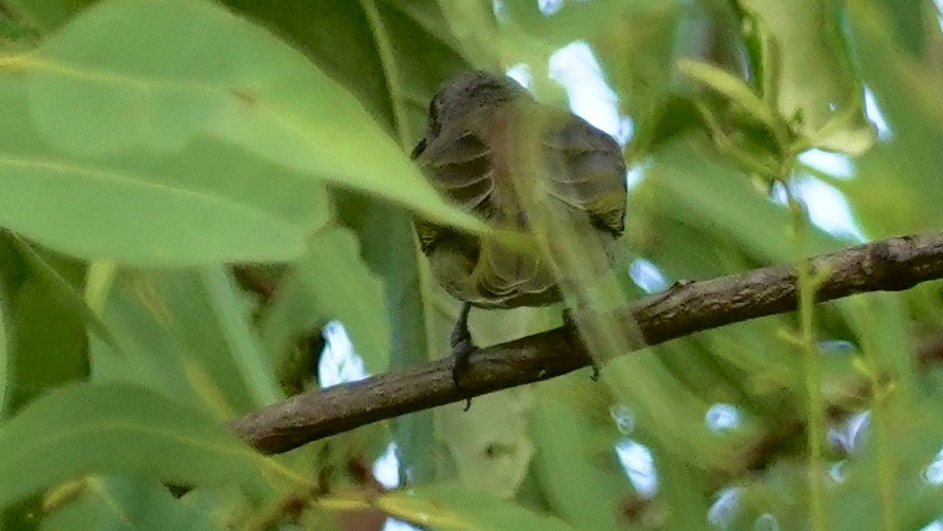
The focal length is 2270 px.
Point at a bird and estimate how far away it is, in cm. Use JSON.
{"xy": [512, 196], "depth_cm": 59.8}
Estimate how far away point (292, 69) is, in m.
0.393
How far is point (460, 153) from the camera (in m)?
0.669
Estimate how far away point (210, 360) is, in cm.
58.2
